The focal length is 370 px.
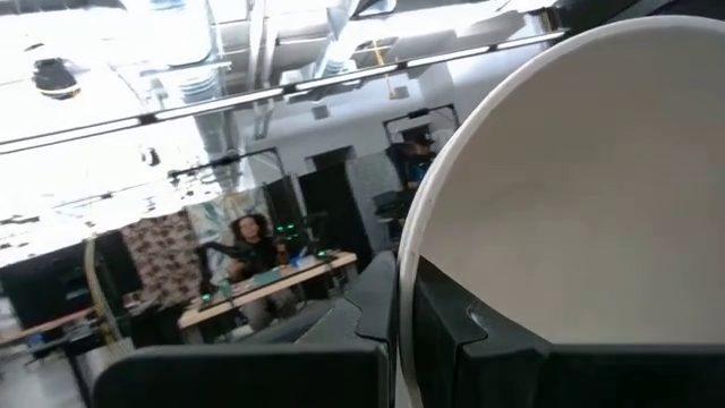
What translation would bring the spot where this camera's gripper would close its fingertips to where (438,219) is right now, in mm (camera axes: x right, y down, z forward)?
(15, -15, 17)

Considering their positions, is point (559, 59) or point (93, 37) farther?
point (93, 37)

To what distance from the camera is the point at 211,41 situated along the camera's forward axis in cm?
249.1

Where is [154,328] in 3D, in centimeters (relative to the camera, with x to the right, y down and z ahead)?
(-152.2, 86.2, 261.4)

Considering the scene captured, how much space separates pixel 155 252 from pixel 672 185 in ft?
11.217

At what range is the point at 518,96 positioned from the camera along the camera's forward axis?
0.116 metres

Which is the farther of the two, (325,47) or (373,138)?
(373,138)

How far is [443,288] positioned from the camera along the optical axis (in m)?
0.081

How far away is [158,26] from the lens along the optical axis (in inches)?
86.65

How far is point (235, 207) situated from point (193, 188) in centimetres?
45.6

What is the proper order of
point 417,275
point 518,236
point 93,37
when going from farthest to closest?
point 93,37
point 518,236
point 417,275

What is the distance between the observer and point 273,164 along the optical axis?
365.8cm

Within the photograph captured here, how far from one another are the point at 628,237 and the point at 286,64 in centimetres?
337.5

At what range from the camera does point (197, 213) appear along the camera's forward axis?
131.62 inches

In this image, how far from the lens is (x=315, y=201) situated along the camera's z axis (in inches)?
136.11

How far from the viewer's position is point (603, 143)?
138mm

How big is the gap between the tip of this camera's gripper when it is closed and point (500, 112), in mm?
60

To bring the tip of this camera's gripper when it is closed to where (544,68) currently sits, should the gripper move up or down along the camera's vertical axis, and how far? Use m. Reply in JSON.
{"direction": "up", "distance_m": 0.062}

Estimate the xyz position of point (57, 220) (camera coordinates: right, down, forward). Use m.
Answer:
(-2.608, 0.103, 3.059)

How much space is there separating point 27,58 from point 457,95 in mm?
3459

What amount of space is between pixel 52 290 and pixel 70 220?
27.57 inches

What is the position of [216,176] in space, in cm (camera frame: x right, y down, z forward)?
(-145.0, -31.0, 355.2)

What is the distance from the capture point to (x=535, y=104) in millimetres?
121

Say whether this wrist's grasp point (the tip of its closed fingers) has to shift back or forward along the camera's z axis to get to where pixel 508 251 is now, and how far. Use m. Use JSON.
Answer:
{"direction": "forward", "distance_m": 0.033}

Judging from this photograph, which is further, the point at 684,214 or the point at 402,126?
the point at 402,126

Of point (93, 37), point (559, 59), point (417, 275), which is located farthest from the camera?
point (93, 37)

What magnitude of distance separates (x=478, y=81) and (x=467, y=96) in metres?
0.215
